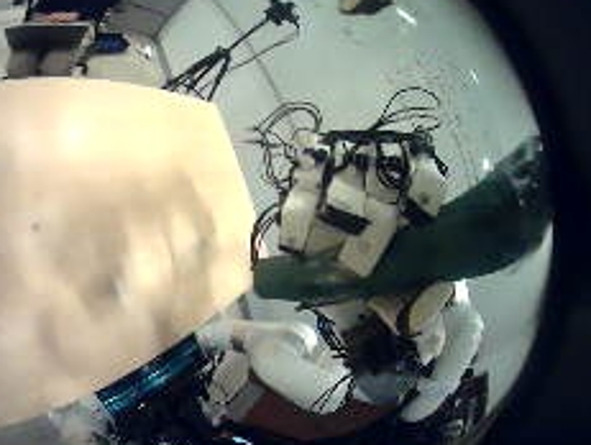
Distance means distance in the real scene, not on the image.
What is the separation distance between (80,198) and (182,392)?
24.76 inches

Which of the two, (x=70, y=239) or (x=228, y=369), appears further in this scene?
(x=228, y=369)

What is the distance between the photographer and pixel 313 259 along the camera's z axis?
0.14 m

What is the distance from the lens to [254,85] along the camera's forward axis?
112.5cm

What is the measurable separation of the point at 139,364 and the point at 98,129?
0.58 metres

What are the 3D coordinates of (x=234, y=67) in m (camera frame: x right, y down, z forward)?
(-0.308, -1.097, 1.091)

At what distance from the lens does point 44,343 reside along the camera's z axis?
0.290 feet

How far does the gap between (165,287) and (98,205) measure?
9.85 inches

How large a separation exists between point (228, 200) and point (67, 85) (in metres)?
0.63

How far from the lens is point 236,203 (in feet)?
2.32

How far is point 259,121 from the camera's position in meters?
1.18

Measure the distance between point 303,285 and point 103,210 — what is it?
0.41 m

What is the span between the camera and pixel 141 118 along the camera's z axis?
0.38m

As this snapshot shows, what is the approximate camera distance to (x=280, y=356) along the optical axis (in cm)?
33.3

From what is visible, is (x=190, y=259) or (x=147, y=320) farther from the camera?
(x=190, y=259)

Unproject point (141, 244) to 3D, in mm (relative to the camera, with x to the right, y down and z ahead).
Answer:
(-331, 51, 327)

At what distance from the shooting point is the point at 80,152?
0.21 meters

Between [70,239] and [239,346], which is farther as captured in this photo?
[239,346]

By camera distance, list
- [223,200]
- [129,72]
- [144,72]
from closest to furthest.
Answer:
[223,200]
[129,72]
[144,72]

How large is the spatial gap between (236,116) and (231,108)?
0.08 metres

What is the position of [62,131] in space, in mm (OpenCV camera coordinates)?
(-451, -214, 169)

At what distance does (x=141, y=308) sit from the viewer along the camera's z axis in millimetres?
296

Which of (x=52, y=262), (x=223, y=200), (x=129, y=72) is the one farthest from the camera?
(x=129, y=72)
